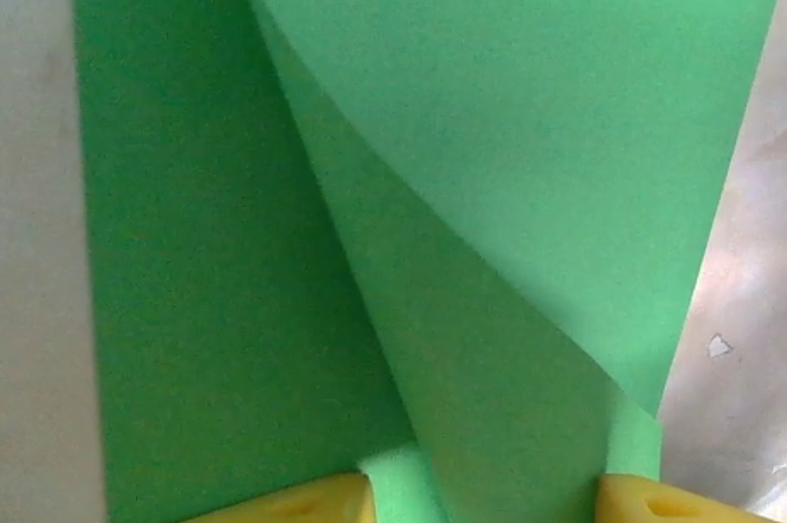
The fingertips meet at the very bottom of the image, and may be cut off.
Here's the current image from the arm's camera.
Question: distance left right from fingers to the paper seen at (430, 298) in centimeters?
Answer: 0.6 cm to the left

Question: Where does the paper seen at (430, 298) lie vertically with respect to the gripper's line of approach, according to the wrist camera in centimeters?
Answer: 3.6 cm up

